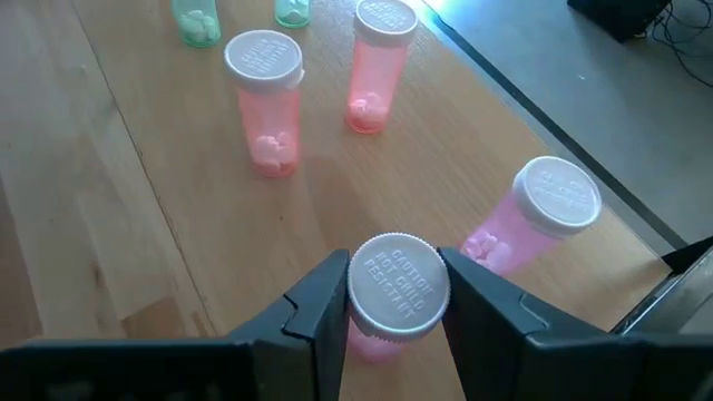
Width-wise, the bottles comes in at 2.4 centimetres.
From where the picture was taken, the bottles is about 12.8 centimetres away.
